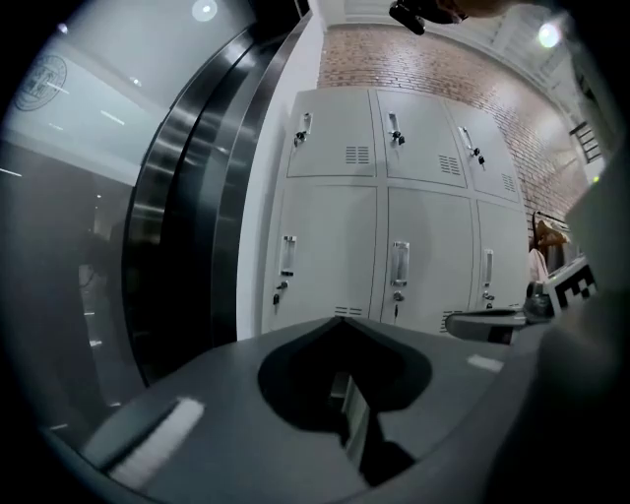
Question: what depth is the surface at 406,279 at
A rough figure will do.
Answer: about 31 centimeters

Question: Tell me the distance from the viewpoint to the surface at 388,259. A rough figure will do.
Answer: about 33 centimeters

Question: In this picture, how far from the camera is the surface at 390,238? A rough figure will do.
Answer: about 33 centimeters

Question: What's the range from the camera to the surface at 442,262? A rough figure will do.
Answer: about 30 centimeters

